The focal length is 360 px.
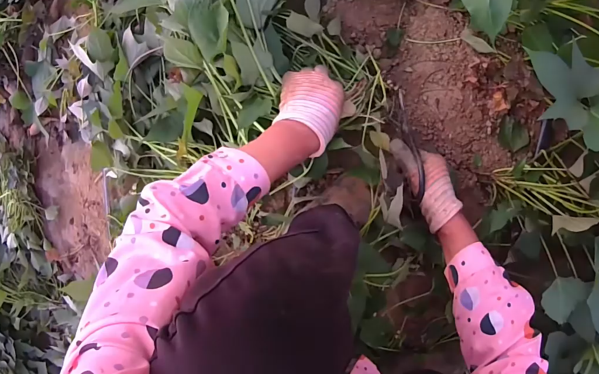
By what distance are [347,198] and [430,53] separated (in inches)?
10.51

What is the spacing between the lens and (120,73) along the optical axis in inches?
21.47

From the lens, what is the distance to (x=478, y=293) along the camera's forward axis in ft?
1.290

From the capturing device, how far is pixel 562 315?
0.355 m

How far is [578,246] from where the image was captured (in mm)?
383

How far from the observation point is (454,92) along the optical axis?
20.18 inches

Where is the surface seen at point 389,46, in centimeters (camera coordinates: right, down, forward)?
(14.3, -22.5, 53.1)

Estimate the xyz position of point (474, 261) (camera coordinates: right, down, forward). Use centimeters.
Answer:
(22.2, 9.3, 41.2)

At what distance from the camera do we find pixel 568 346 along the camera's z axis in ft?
1.335

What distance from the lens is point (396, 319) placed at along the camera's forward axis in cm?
57.0

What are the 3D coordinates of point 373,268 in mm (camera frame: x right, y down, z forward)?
(102, 113, 484)

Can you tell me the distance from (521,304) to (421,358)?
279 millimetres

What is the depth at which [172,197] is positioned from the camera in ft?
1.145

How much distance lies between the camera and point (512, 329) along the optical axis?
353 mm

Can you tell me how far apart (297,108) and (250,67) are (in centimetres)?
9.4

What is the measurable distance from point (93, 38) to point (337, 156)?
0.482 m

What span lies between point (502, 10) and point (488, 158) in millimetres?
302
